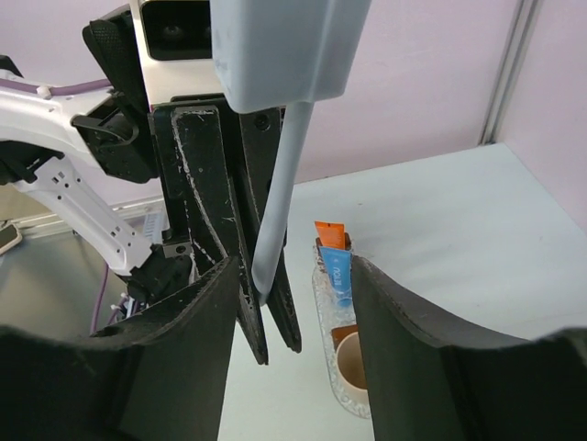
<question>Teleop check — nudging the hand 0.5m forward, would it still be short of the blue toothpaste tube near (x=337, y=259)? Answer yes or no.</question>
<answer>no</answer>
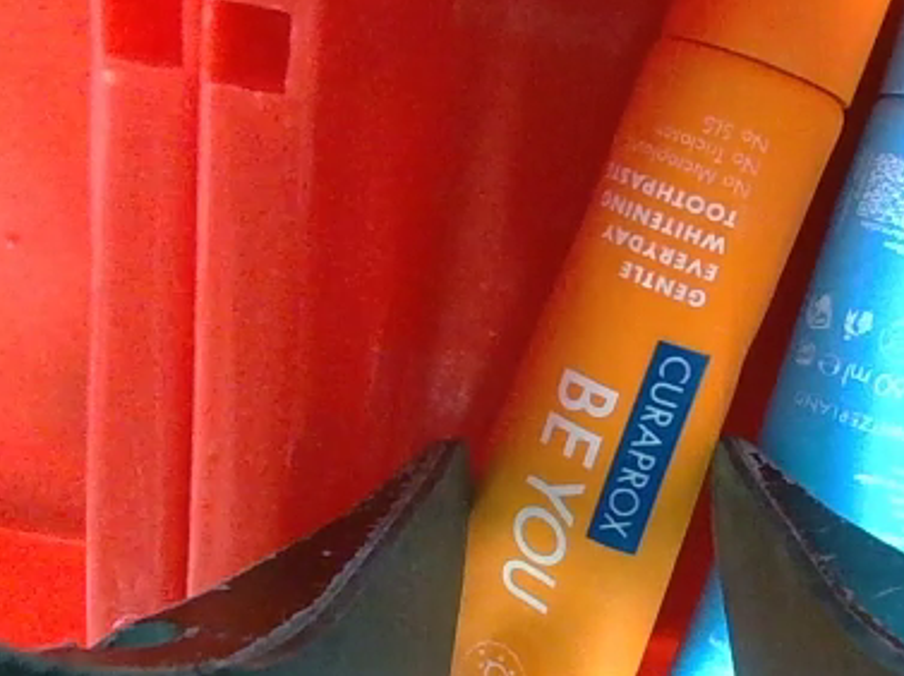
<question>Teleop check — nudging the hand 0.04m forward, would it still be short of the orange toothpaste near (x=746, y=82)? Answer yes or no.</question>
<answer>no</answer>
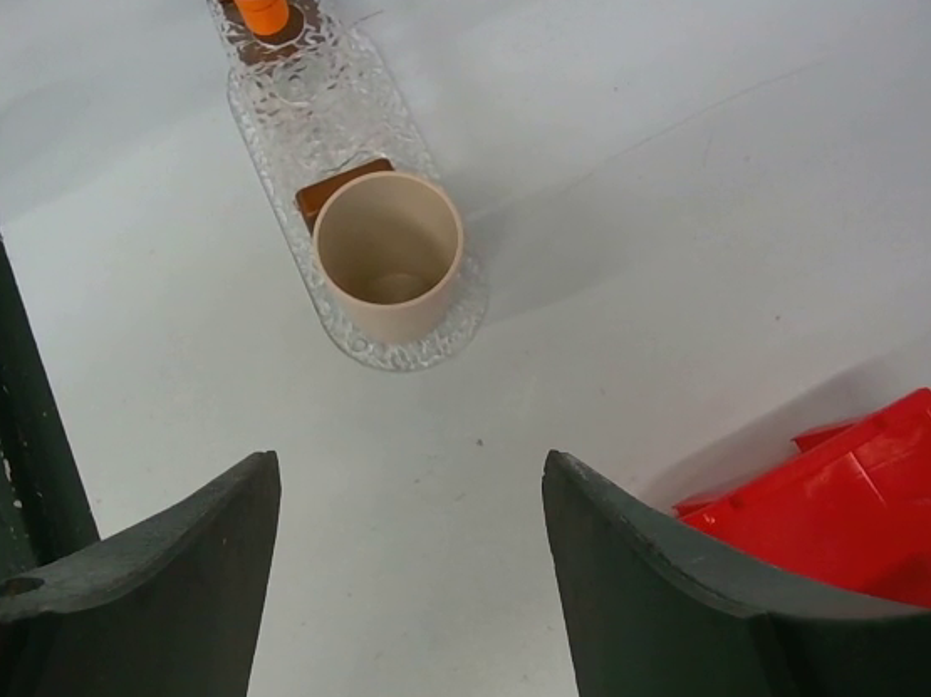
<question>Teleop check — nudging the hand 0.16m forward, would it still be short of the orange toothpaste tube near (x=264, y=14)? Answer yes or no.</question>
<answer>yes</answer>
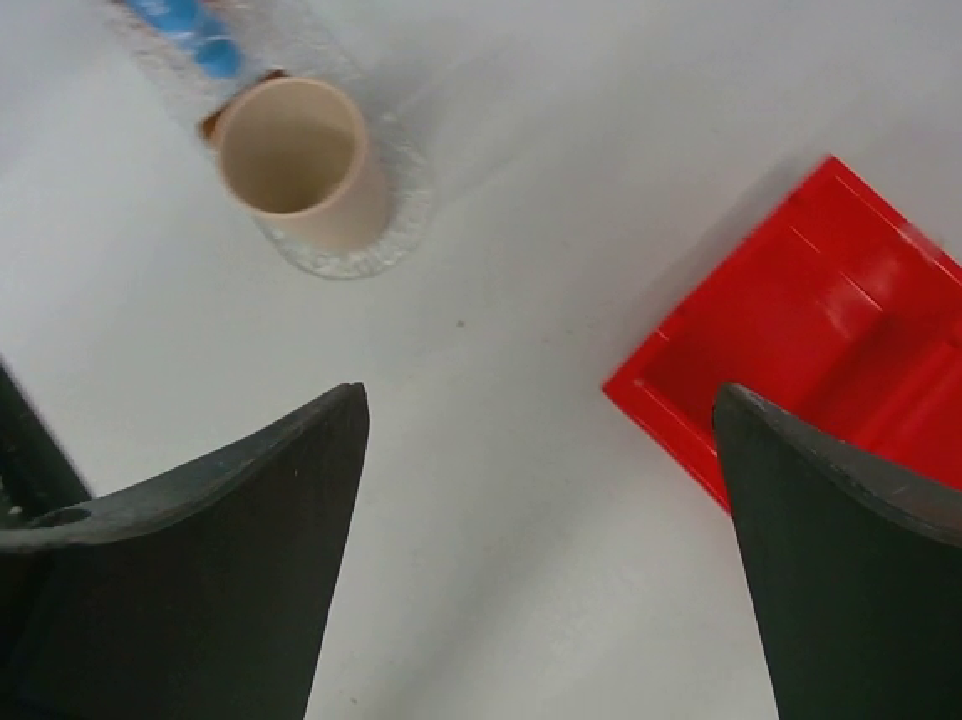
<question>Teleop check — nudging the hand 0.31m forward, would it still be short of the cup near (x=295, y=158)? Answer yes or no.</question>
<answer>no</answer>
